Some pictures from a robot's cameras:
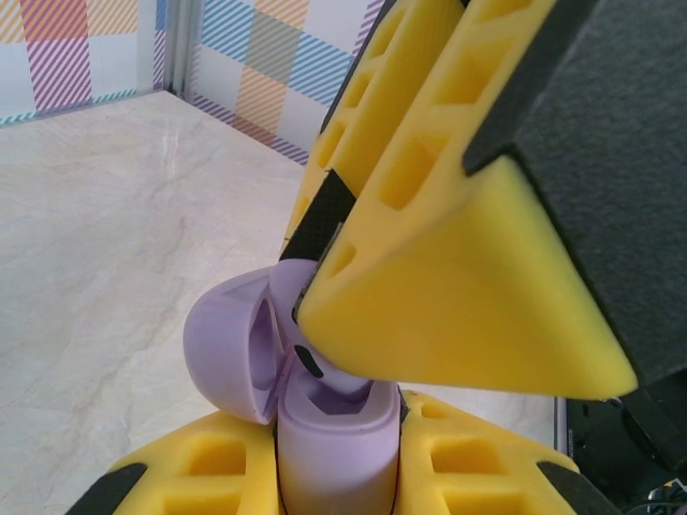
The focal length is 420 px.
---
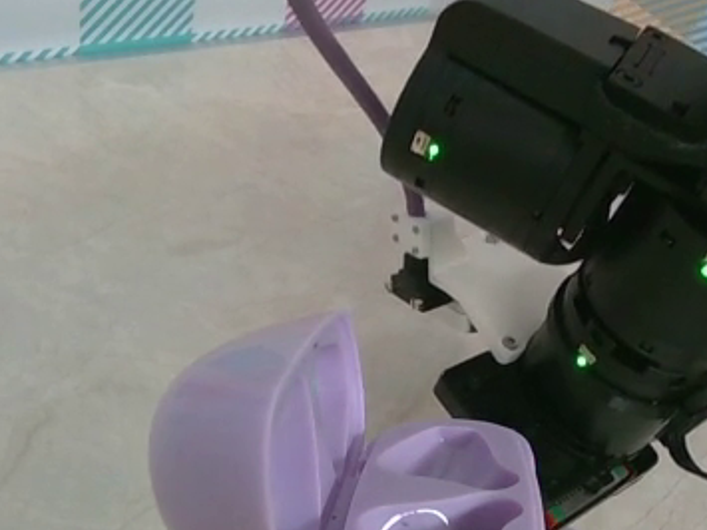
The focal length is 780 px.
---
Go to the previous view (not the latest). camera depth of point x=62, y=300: 35.5cm
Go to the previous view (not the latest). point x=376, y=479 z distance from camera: 6.5cm
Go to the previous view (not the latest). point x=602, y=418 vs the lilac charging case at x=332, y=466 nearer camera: The lilac charging case at x=332, y=466
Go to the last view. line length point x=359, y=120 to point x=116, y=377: 28.9cm
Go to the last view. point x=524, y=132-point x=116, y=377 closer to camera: Point x=524, y=132
